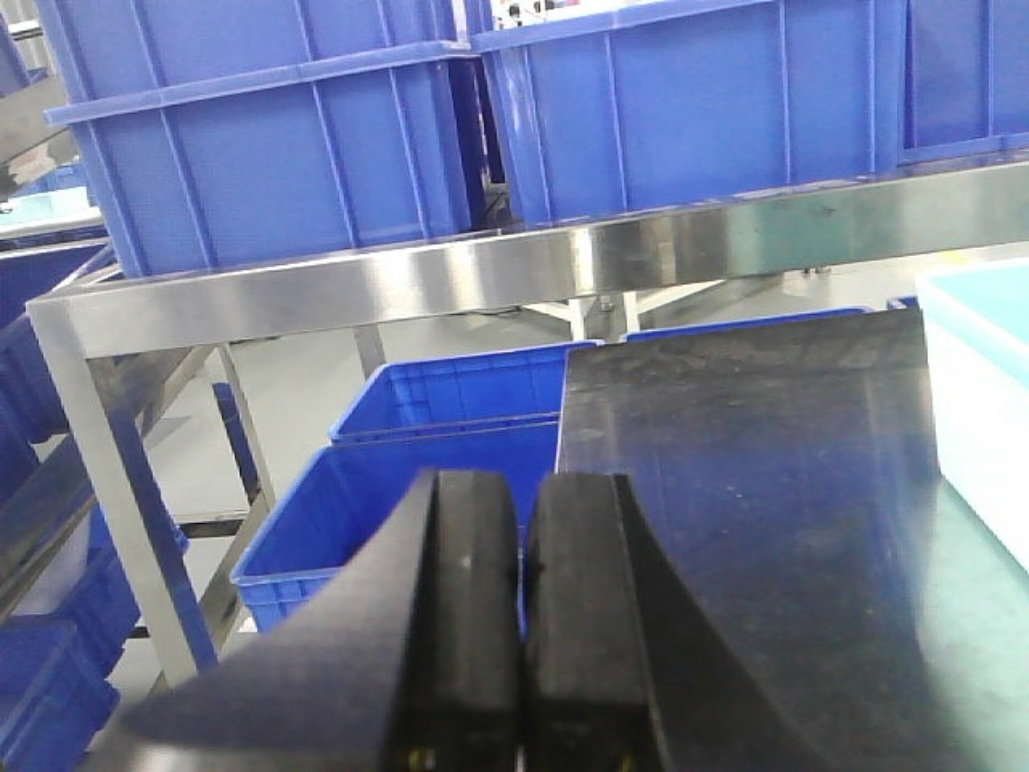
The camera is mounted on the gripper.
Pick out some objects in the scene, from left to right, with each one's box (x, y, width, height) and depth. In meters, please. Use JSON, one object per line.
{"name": "blue plastic crate", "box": [0, 619, 117, 153], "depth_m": 1.062}
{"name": "stainless steel table", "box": [29, 153, 1000, 531], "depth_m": 0.699}
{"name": "blue plastic crate", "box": [37, 0, 420, 101], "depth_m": 0.661}
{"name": "blue plastic crate", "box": [48, 510, 92, 166], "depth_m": 1.229}
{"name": "blue plastic crate", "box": [50, 43, 432, 232], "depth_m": 0.670}
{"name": "blue plastic crate", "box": [232, 421, 326, 209], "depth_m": 1.160}
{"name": "blue plastic crate", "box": [330, 341, 268, 103], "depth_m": 1.479}
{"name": "blue plastic crate", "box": [473, 0, 432, 224], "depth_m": 0.653}
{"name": "stainless steel table", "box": [560, 310, 469, 462], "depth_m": 0.429}
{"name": "blue plastic crate", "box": [905, 0, 124, 162], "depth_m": 0.715}
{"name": "white plastic bin", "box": [918, 259, 111, 309], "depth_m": 0.320}

